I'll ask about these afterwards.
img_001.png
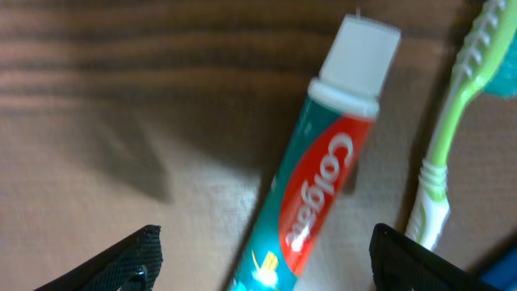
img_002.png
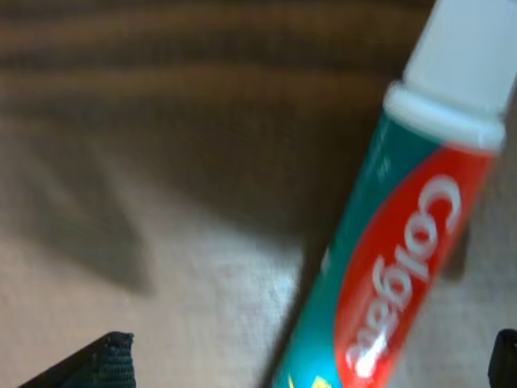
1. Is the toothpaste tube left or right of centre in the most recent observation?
right
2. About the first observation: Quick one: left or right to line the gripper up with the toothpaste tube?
right
